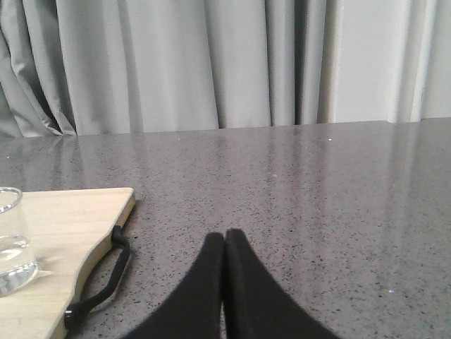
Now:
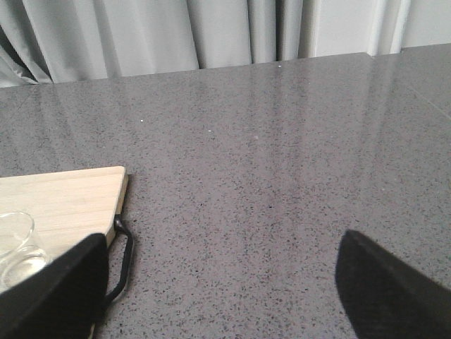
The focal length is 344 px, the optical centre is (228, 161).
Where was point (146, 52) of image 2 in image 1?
[170, 110]
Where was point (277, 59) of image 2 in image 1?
[296, 124]
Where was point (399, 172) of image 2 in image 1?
[438, 207]
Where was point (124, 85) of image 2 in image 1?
[145, 137]
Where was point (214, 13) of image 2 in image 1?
[237, 77]
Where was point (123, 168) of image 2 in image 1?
[131, 189]
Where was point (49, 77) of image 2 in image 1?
[74, 129]
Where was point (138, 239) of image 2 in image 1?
[136, 253]
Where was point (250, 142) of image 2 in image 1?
[268, 179]
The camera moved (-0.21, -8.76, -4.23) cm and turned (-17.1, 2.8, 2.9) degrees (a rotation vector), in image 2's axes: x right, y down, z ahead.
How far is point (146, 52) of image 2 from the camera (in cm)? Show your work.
Same point in image 1: (170, 110)
Lens distortion: small
Without the rotation = (170, 110) rotated by (17.1, -2.8, -2.9) degrees = (140, -1)
Shift in y = -1 - 52 = -53 px
Pixels from centre = -1 - 161 = -162 px
Depth = (focal length · move down - pixels from centre · move ahead) / shift = (344 · (-8.76) - (-162) · (-4.23)) / (-53) = (-3013.44 - 685.26) / (-53) = -3698.7 / (-53) = 69.8 cm
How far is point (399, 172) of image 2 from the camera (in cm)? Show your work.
Same point in image 1: (438, 207)
Lens distortion: small
Without the rotation = (438, 207) rotated by (17.1, -2.8, -2.9) degrees = (417, 94)
Shift in y = 94 - 172 = -78 px
Pixels from centre = 94 - 161 = -67 px
Depth = (focal length · move down - pixels from centre · move ahead) / shift = (344 · (-8.76) - (-67) · (-4.23)) / (-78) = (-3013.44 - 283.41) / (-78) = -3296.85 / (-78) = 42.3 cm
